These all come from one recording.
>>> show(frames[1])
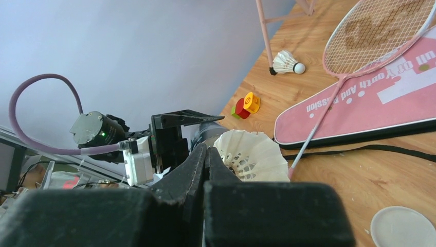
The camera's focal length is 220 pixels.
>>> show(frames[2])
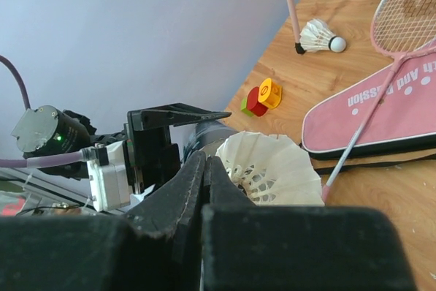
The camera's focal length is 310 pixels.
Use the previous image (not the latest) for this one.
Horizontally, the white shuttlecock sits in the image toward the right.
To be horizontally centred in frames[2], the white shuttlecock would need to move left.
